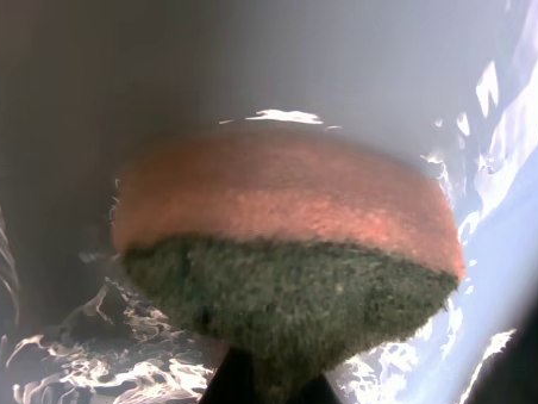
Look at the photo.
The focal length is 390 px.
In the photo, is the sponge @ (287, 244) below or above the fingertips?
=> Above.
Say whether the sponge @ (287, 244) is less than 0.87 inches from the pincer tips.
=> No.
